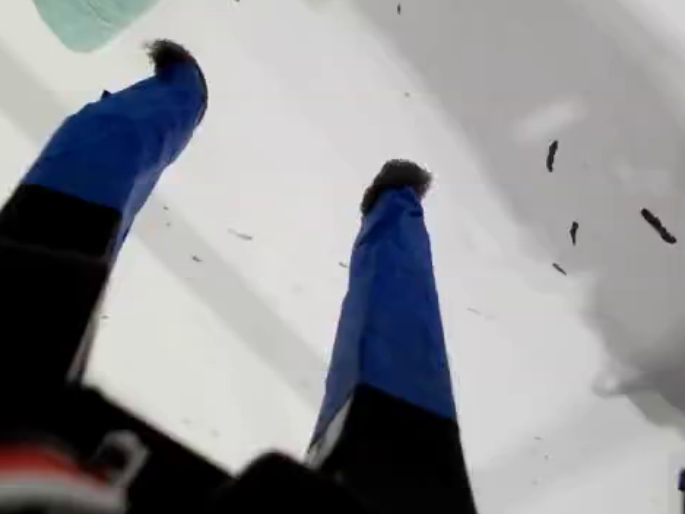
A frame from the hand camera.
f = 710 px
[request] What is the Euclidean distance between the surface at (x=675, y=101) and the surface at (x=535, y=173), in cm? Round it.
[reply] 5
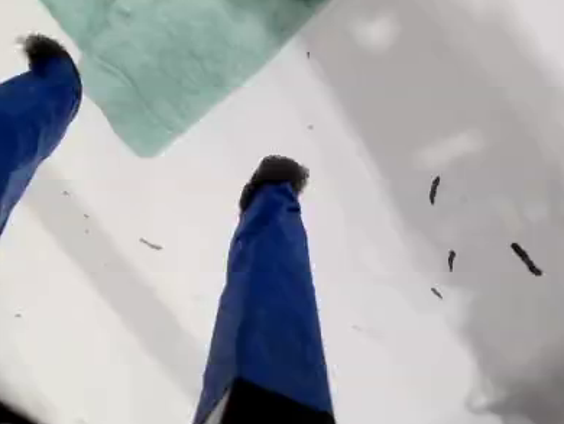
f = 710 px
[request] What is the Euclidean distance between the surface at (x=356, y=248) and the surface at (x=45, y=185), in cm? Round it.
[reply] 14
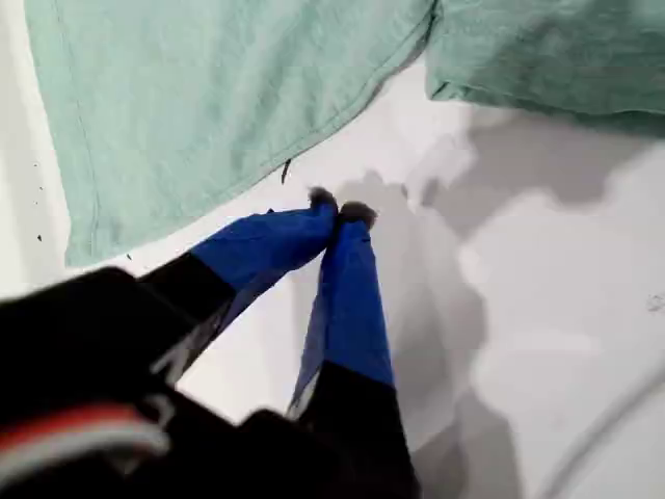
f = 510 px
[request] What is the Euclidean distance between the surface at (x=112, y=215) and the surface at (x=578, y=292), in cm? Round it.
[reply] 21
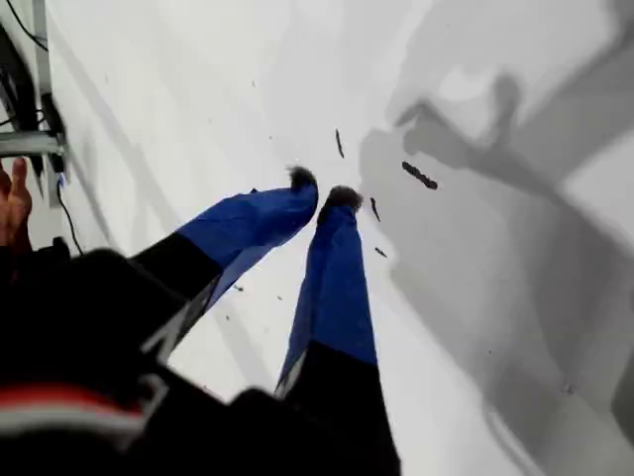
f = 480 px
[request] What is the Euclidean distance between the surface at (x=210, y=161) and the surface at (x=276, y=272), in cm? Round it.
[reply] 8
